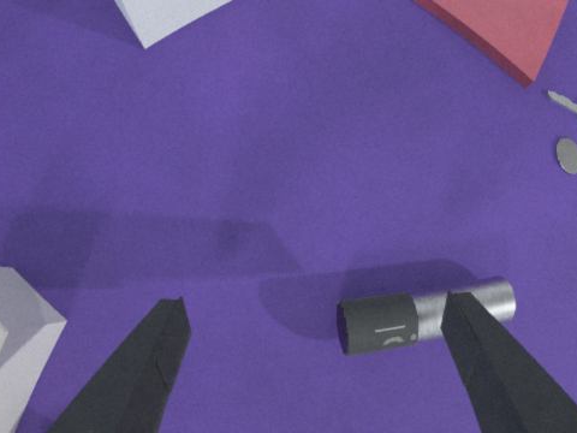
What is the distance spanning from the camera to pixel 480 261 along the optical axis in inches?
5.91

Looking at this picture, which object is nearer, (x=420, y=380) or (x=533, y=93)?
(x=420, y=380)

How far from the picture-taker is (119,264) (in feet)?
0.469

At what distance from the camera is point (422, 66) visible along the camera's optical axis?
16.4cm

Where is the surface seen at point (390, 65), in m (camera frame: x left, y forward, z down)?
(-0.047, 0.163, -0.071)

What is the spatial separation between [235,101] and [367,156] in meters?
0.061

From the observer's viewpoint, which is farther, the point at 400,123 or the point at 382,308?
the point at 400,123

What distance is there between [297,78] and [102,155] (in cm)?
9.2

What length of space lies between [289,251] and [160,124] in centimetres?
7.7

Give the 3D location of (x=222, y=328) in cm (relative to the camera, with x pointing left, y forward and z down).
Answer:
(2.6, 14.1, 4.4)

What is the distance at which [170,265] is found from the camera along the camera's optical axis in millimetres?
144

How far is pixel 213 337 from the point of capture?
14.0 cm

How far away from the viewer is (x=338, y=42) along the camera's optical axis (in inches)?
6.44

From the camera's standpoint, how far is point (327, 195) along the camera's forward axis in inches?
5.96

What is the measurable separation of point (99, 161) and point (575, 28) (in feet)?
0.967

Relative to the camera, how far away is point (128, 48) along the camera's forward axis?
0.158 m

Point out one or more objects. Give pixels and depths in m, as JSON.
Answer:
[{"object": "coin", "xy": [569, 155], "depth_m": 0.160}, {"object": "battery", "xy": [412, 315], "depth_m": 0.125}]
